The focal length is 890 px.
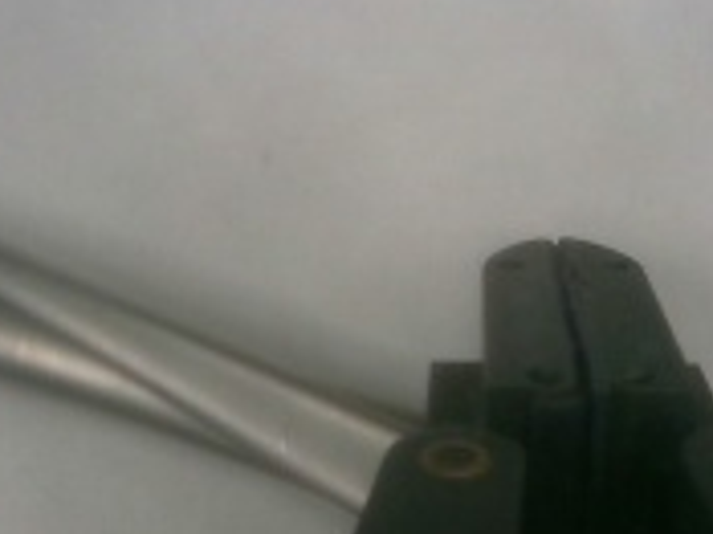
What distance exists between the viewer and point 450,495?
2.48 inches

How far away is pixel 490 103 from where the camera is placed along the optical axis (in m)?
0.117

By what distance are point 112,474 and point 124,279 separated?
26 mm

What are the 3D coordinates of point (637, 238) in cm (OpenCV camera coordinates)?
(3.6, -0.4, 11.0)

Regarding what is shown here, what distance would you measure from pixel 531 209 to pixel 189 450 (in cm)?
5.5

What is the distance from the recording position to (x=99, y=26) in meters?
0.133

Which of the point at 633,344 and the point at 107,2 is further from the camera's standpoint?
the point at 107,2

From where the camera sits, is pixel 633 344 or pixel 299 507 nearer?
pixel 633 344

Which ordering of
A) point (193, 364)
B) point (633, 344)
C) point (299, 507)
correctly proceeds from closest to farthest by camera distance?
point (633, 344), point (299, 507), point (193, 364)

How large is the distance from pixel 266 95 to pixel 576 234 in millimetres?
47

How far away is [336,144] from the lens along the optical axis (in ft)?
0.399

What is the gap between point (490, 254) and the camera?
11.3cm

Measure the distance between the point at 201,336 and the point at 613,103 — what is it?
6.3 centimetres

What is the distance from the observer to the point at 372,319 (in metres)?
0.117

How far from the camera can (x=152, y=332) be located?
0.123 metres

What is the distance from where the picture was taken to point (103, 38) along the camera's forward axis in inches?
5.24

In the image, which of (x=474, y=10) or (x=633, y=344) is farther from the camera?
(x=474, y=10)

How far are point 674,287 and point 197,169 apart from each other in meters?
0.066

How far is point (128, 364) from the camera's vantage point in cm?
12.3

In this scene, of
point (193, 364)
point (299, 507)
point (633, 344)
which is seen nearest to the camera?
point (633, 344)

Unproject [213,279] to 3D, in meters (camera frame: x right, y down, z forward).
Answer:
(-0.019, 0.002, 0.123)

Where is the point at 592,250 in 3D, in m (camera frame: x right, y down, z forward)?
(0.030, -0.002, 0.109)

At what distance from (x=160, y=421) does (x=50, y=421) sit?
0.016 meters
